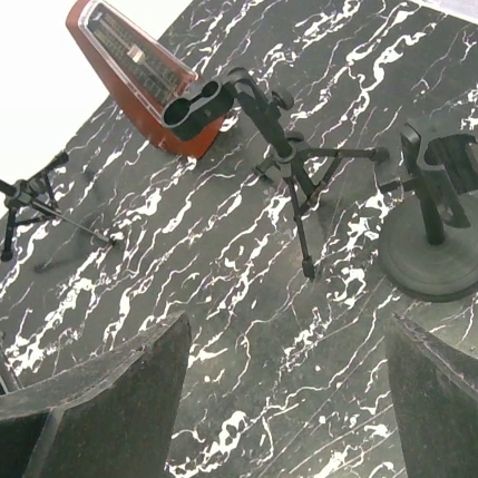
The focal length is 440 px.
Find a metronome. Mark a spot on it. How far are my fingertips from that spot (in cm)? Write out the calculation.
Where the fingertips would meet: at (285, 323), depth: about 14.9 cm
Metronome: at (142, 76), depth: about 49.7 cm
Ahead = object depth - fingertip depth = 49.7 - 14.9 = 34.8 cm
Right of the fingertips: about -16.8 cm
Down from the fingertips: about -23.6 cm
Total distance = sqrt(ahead^2 + right^2 + down^2) = sqrt(34.8^2 + (-16.8)^2 + (-23.6)^2) = 45.3 cm
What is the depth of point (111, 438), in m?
0.085
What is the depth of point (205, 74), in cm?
63.9
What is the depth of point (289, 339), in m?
0.458
